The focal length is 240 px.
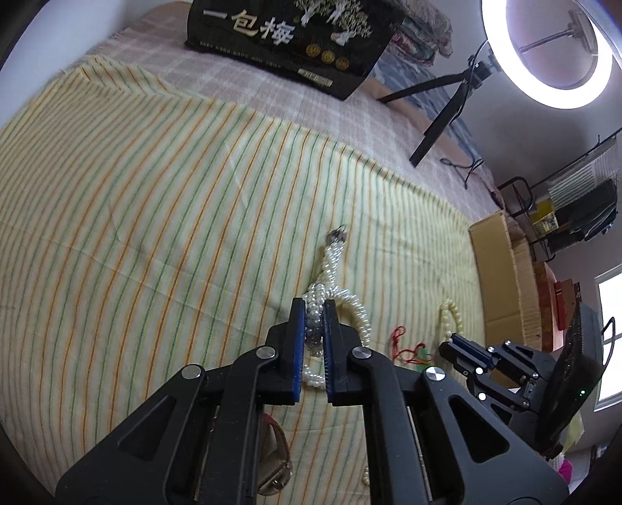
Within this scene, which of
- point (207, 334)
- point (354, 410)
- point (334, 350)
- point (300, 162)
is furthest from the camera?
point (300, 162)

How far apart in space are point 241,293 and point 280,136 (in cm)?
13.6

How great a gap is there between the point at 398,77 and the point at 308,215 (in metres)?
0.671

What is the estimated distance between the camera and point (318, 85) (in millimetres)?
255

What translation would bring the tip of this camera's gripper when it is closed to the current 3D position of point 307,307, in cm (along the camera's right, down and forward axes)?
(-0.2, -0.3, -0.9)

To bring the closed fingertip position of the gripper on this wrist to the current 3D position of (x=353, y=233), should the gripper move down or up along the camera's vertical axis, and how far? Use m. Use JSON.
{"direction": "up", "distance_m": 0.045}

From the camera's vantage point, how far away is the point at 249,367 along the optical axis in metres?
0.069

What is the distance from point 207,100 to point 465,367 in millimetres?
324

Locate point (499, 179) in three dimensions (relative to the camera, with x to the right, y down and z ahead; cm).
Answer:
(181.1, -63.5, 172.1)

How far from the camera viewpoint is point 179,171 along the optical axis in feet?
0.449

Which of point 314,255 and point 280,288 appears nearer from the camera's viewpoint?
point 280,288

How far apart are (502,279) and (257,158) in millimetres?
326

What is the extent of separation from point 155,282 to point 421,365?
21.6 centimetres

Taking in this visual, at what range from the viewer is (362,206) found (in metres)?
0.209

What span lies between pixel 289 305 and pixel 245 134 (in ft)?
0.446

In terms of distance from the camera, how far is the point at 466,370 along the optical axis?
0.157m

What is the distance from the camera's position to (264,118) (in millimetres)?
188

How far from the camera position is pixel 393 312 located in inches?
7.29

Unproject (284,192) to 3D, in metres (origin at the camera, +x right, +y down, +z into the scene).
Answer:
(-0.020, -0.039, 0.174)

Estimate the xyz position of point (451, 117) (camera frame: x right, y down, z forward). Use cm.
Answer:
(19.9, -18.2, 26.3)

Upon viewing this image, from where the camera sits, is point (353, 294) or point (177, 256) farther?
point (353, 294)

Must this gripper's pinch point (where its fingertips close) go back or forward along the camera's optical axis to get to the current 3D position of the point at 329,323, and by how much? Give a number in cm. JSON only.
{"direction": "back", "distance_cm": 3.1}

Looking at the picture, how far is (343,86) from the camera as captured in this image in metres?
0.259

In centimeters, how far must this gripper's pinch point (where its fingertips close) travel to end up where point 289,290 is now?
2.5

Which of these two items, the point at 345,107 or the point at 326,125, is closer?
the point at 326,125

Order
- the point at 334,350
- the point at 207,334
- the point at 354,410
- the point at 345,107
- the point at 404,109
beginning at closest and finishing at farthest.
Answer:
the point at 334,350, the point at 207,334, the point at 354,410, the point at 345,107, the point at 404,109

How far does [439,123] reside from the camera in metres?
0.275
